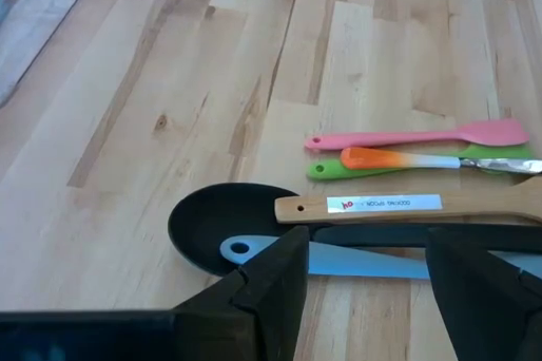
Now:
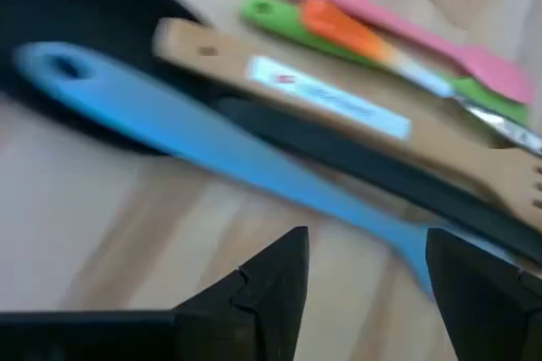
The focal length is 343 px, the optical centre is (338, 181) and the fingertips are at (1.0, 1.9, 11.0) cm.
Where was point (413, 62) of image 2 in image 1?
[424, 155]
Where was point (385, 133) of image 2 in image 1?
[425, 209]
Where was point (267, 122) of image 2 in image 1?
[347, 234]
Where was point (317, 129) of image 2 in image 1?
[380, 225]
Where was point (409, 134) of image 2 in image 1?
[442, 203]
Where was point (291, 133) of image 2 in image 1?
[364, 235]
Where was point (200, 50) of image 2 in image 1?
[297, 209]
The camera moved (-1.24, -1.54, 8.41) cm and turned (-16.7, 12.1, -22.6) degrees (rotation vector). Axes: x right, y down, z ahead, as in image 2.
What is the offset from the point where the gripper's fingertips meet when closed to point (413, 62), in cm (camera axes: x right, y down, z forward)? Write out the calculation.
Match in image 1: (424, 155)
Lens distortion: small
Without the rotation = (424, 155) rotated by (16.7, -12.1, 22.6) degrees = (377, 77)
Disparity in x = 377 - 413 = -36 px
Pixels from centre = 377 - 338 = 39 px
Depth = (focal length × move right - pixels from centre × move ahead) / disparity = (343 × (-1.24) - 39 × 8.41) / (-36) = (-425.32 - 327.99) / (-36) = -753.31 / (-36) = 20.9 cm
Right of the camera = (x - centre x) × depth / focal length = (413 - 338) × 20.9 / 343 = 4.6 cm
Down from the camera = (y - centre y) × depth / focal length = (62 - 181) × 20.9 / 343 = -7.3 cm
From the fingertips = (right, down, depth) - fingertips = (4.6, -7.3, 20.9) - (1.0, 1.9, 11.0) = (3.6, -9.2, 9.9) cm
Between the fingers? no
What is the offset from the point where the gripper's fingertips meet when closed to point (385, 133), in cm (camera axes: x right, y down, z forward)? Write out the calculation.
Match in image 1: (425, 209)
Lens distortion: small
Without the rotation = (425, 209) rotated by (16.7, -12.1, 22.6) degrees = (355, 128)
Disparity in x = 355 - 385 = -30 px
Pixels from centre = 355 - 338 = 17 px
Depth = (focal length × move right - pixels from centre × move ahead) / disparity = (343 × (-1.24) - 17 × 8.41) / (-30) = (-425.32 - 142.97) / (-30) = -568.29 / (-30) = 18.9 cm
Right of the camera = (x - centre x) × depth / focal length = (385 - 338) × 18.9 / 343 = 2.6 cm
Down from the camera = (y - centre y) × depth / focal length = (133 - 181) × 18.9 / 343 = -2.6 cm
From the fingertips = (right, down, depth) - fingertips = (2.6, -2.6, 18.9) - (1.0, 1.9, 11.0) = (1.6, -4.5, 7.9) cm
Between the fingers? no
